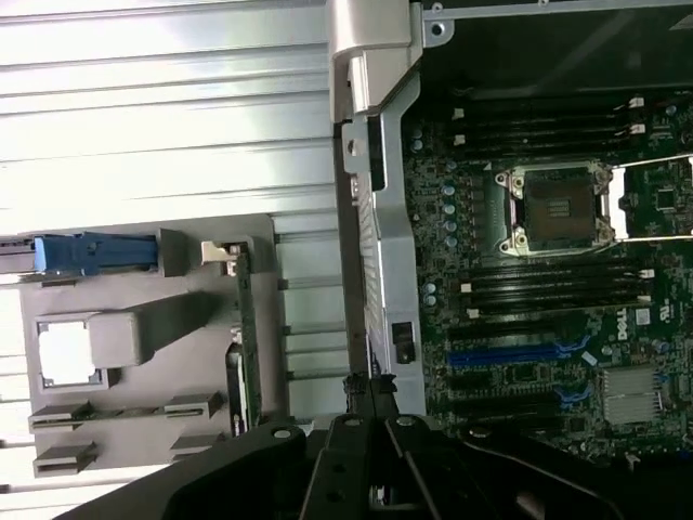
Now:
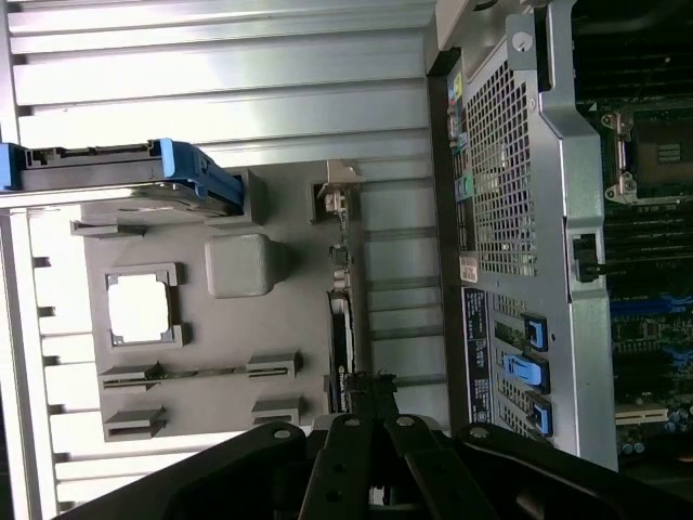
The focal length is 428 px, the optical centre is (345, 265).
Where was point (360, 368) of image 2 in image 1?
[275, 407]
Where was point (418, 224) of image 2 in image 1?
[331, 273]
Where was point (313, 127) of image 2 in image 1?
[231, 183]
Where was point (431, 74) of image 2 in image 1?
[336, 137]
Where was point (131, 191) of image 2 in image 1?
[16, 278]
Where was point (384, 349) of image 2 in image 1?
[300, 388]
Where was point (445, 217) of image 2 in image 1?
[350, 269]
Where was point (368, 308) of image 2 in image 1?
[283, 351]
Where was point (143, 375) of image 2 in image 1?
[70, 415]
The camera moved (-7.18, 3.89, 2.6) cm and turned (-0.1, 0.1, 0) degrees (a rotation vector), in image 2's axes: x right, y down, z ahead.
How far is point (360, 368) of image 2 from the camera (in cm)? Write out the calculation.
In image 1: (275, 407)
Lens distortion: small
Corrected for the turn = (275, 407) rotated by (0.1, -0.1, 0) degrees = (274, 406)
Shift in x = 274 - 360 = -86 px
Pixels from centre = 274 - 345 = -71 px
Depth = (focal length · move right - pixels from centre · move ahead) / shift = (428 · (-7.18) - (-71) · 2.6) / (-86) = (-3073.04 - (-184.6)) / (-86) = -2888.44 / (-86) = 33.6 cm
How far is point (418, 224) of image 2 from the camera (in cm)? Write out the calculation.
In image 1: (331, 273)
Lens distortion: small
Corrected for the turn = (331, 273) rotated by (0.1, -0.1, 0) degrees = (330, 272)
Shift in x = 330 - 418 = -88 px
Pixels from centre = 330 - 345 = -15 px
Depth = (focal length · move right - pixels from centre · move ahead) / shift = (428 · (-7.18) - (-15) · 2.6) / (-88) = (-3073.04 - (-39)) / (-88) = -3034.04 / (-88) = 34.5 cm
